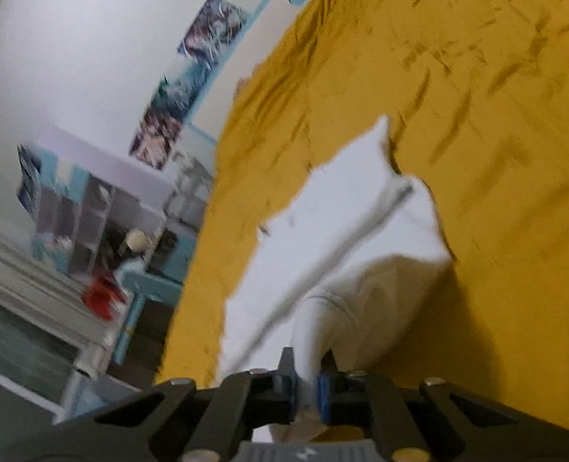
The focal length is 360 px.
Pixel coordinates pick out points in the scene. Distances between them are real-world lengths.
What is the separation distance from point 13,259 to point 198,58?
245.3cm

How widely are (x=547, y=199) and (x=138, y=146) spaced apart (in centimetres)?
266.6

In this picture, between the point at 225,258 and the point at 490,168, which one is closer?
the point at 490,168

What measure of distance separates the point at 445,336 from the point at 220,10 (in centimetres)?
217.5

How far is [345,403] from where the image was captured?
0.086 m

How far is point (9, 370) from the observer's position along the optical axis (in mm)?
2271

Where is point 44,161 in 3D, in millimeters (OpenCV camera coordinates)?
(-1811, -580, 2244)

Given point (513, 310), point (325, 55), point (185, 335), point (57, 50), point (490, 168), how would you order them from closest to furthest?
point (513, 310)
point (490, 168)
point (185, 335)
point (325, 55)
point (57, 50)

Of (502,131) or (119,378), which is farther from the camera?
(119,378)

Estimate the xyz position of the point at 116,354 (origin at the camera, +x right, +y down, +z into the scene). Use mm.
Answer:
(-1196, 831, 2220)

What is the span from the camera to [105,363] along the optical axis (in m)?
2.154

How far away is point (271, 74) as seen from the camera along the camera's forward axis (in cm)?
168.0

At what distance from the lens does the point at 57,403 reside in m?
2.348

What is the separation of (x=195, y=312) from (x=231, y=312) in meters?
0.345

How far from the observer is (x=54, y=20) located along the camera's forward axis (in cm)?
180.7

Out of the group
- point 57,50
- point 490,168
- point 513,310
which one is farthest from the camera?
point 57,50

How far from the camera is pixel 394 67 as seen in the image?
0.618 m

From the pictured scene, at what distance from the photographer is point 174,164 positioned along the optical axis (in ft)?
8.235

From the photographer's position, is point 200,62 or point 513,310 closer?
point 513,310

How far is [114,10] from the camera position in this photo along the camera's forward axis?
1.819m

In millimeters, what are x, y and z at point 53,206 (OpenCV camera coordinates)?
(-1889, -255, 2503)

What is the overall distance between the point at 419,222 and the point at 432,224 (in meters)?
0.022

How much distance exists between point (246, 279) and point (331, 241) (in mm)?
333
